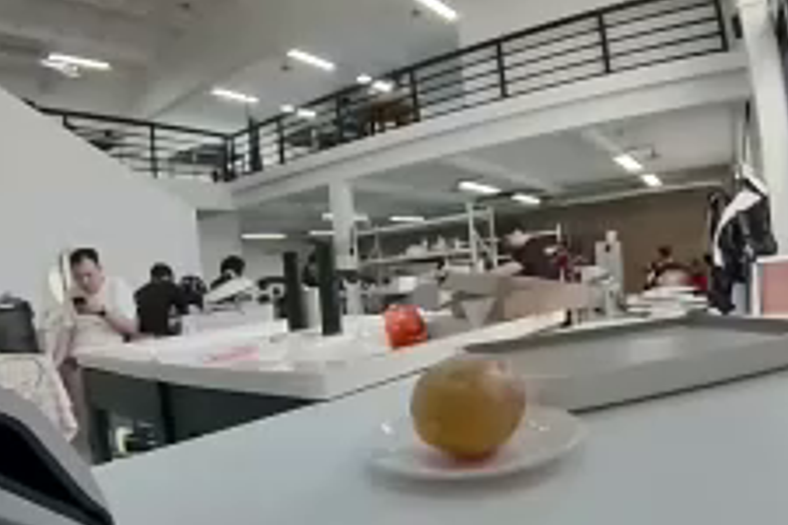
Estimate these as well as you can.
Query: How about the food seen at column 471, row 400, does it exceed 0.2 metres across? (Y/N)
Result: N
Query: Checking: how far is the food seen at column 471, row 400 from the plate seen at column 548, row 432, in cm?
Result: 7.4 centimetres
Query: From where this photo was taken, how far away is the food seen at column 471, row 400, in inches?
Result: 12.5 inches
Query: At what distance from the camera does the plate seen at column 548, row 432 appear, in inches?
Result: 14.0 inches
